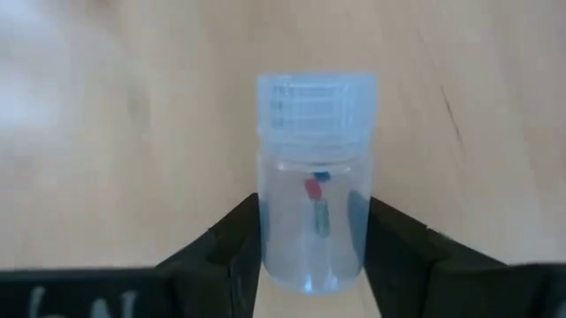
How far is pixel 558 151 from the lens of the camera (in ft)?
0.420

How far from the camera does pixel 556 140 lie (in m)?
0.128

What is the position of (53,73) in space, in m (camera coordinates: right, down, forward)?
(-0.145, -0.052, 0.177)

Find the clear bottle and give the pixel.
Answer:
(315, 180)

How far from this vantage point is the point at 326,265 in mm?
83

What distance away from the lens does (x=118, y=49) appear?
17.0 centimetres

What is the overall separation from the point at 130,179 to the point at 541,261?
8.35 inches

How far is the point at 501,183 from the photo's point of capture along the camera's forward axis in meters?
0.132

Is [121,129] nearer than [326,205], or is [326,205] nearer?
[326,205]

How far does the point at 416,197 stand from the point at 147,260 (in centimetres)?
15.0

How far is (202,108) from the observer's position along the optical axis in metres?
0.159

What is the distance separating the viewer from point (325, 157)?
0.236 ft

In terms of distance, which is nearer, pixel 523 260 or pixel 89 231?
pixel 523 260

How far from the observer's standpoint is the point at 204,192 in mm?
157

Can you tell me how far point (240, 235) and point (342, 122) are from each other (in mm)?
38

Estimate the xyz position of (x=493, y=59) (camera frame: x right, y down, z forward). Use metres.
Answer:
(0.101, -0.046, 0.134)

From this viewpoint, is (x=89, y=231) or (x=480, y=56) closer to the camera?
(x=480, y=56)

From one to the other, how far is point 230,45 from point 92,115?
95 mm
